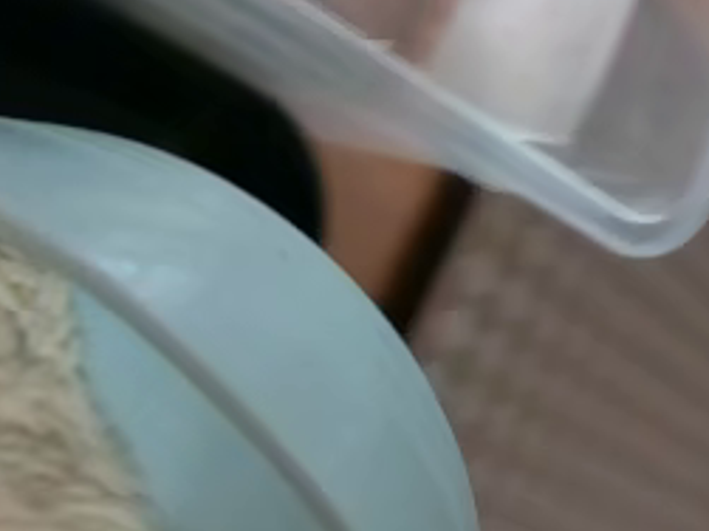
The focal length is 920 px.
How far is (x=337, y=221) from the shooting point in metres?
0.241

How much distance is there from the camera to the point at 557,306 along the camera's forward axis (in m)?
0.294

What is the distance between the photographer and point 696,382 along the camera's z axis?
351mm

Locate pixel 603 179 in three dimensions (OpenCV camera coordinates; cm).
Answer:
(5.0, -1.7, 17.9)

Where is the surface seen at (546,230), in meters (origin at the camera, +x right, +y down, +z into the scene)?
(0.061, -0.011, 0.285)

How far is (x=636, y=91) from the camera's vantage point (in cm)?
18.3

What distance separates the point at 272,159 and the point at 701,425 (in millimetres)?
237

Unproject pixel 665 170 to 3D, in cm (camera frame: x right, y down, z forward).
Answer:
(5.9, -1.8, 16.9)

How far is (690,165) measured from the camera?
166mm

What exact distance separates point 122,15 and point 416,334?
0.120 metres

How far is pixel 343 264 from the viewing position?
244mm

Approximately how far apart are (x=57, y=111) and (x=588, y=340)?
0.189 m

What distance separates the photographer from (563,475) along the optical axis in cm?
31.2

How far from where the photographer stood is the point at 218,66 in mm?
191

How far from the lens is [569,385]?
12.03 inches
